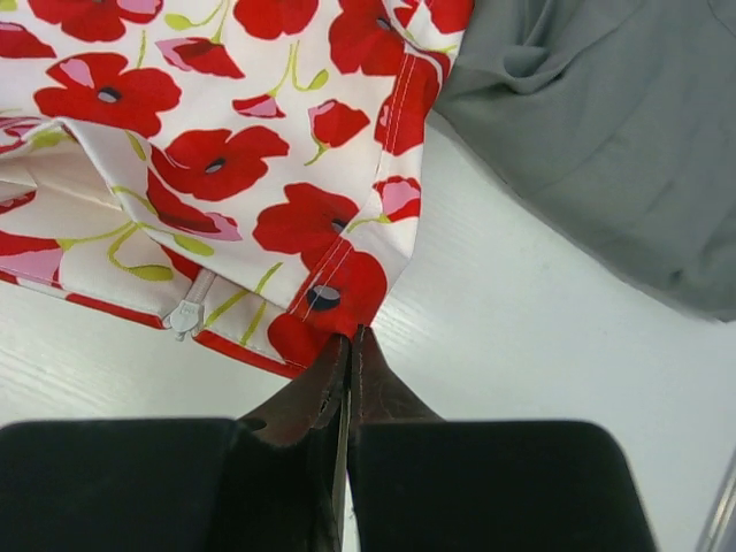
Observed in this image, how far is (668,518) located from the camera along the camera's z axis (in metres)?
0.323

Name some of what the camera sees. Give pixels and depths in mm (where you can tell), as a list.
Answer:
- dark snap stud (323, 297)
- plain dark grey cloth skirt (598, 138): 264 mm

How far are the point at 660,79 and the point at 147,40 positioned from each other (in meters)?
0.288

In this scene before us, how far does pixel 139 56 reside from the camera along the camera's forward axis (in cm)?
21.3

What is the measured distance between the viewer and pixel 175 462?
32 mm

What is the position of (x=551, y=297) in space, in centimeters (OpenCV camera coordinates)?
(12.1, 1.2, 30.2)

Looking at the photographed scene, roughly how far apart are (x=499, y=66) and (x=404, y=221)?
9.8 centimetres

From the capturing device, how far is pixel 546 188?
270 mm

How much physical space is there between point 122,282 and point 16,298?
113 mm

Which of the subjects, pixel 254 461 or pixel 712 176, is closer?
pixel 254 461

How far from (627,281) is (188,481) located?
34.4 cm

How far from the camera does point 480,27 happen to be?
0.243 m

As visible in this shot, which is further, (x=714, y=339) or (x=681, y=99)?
(x=714, y=339)

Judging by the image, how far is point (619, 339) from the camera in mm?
314

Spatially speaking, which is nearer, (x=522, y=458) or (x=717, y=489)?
(x=522, y=458)

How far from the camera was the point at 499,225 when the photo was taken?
294mm

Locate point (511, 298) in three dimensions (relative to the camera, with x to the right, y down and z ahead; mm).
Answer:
(92, 12, 296)

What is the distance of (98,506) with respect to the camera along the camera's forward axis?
0.030 m
